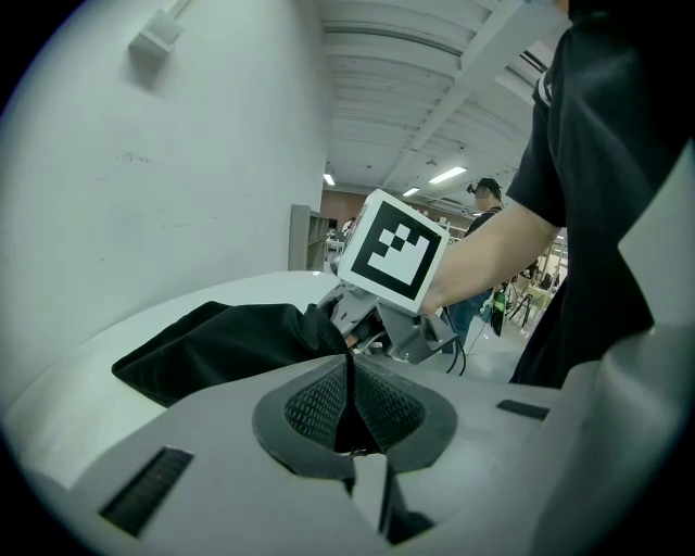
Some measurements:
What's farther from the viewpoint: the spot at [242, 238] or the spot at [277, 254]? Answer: The spot at [277, 254], I'd say.
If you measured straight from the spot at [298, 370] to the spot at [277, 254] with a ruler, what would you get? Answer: Roughly 1013mm in a straight line.
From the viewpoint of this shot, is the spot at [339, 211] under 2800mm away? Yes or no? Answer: No
